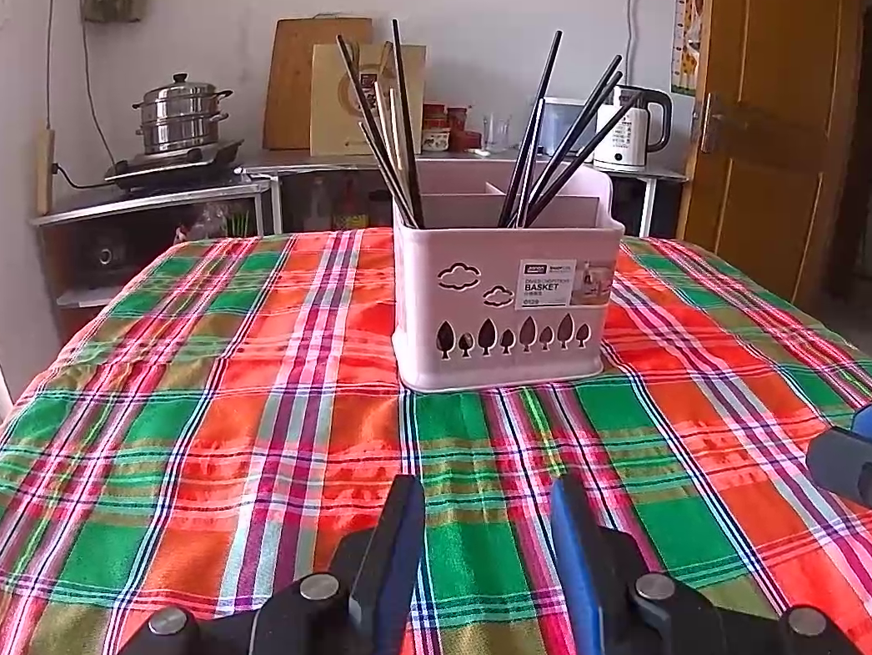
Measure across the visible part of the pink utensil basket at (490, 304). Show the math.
Actual size ≈ 14.2 cm
Opposite edges: (396, 275), (611, 277)
Size in the image = sqrt((611 - 396)^2 + (277 - 275)^2) = 215 px
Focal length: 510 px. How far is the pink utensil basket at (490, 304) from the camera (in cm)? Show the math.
Distance from the camera = focal length * actual size / size in the image = 510 * 14.2 / 215 = 33.7 cm
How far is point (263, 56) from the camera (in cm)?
130.8
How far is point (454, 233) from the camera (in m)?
0.292
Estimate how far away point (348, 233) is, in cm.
63.3
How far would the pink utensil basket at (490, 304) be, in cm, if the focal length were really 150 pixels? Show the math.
Distance from the camera = focal length * actual size / size in the image = 150 * 14.2 / 215 = 9.9 cm
